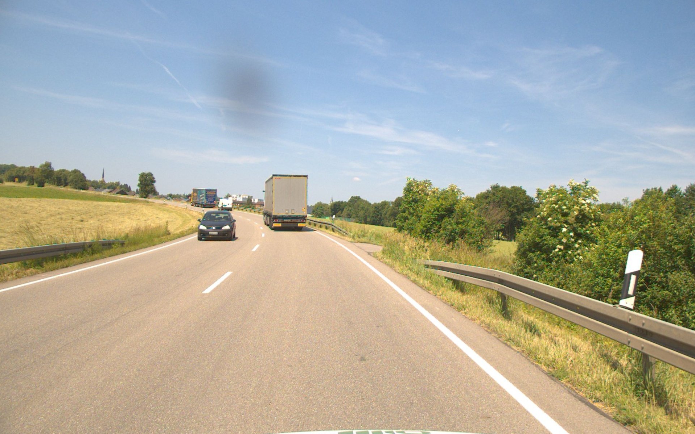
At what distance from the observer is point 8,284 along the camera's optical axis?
1239cm

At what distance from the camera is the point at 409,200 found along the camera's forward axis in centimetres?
3564

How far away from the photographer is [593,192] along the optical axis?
1954 cm

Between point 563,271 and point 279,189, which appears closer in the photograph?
point 563,271

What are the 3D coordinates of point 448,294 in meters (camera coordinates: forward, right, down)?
(10.72, 1.85, 1.35)

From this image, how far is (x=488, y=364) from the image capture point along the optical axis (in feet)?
19.5

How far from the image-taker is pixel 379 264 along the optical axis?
56.9 ft

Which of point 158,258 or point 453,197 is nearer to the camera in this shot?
point 158,258

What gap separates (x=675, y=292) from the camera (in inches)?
473

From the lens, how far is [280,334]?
757 cm

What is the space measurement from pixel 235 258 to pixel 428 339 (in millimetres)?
12728

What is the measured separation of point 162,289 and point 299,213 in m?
30.5

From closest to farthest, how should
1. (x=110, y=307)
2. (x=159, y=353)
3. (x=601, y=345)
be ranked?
(x=601, y=345)
(x=159, y=353)
(x=110, y=307)

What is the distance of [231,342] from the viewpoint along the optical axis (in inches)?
274

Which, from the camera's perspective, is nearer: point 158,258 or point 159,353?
point 159,353

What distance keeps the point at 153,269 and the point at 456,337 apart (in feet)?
33.8

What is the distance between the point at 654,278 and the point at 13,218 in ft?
206

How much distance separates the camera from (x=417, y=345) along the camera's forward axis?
6.88 m

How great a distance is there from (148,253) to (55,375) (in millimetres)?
16608

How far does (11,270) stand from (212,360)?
10.3m

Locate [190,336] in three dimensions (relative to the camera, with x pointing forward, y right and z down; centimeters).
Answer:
(739, -197, 143)

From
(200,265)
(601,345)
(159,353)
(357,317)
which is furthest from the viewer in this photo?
(200,265)

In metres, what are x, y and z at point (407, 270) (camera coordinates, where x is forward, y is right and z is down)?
(15.01, 1.53, 1.31)
